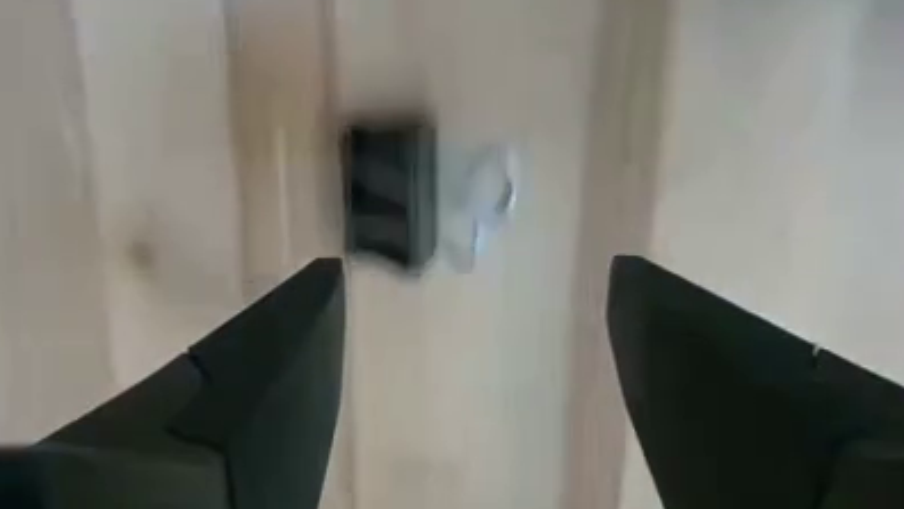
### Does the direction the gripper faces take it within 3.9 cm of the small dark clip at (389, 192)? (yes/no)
yes

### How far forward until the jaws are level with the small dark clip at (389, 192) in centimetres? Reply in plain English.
5.8 cm.

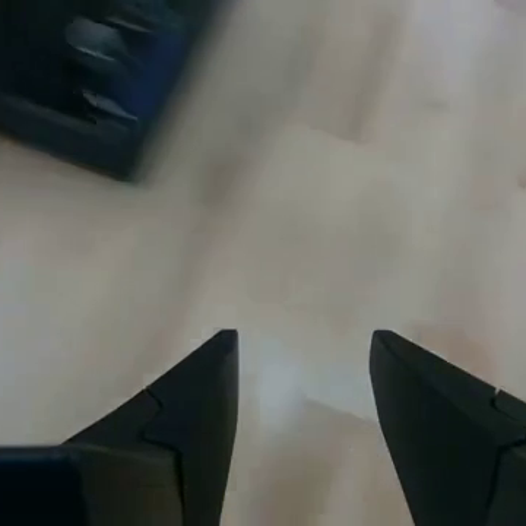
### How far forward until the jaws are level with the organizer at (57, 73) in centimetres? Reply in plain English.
13.8 cm.

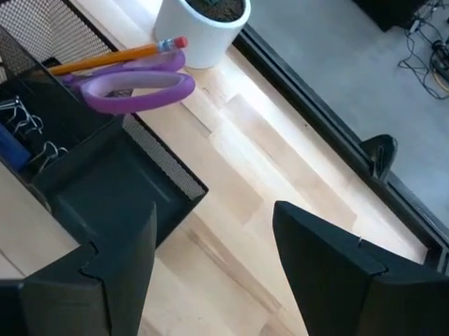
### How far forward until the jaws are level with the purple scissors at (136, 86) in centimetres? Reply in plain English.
10.6 cm.

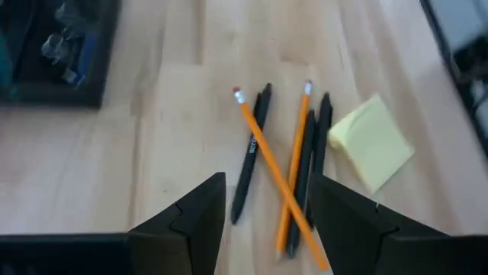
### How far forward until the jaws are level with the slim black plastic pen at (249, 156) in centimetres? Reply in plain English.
12.2 cm.

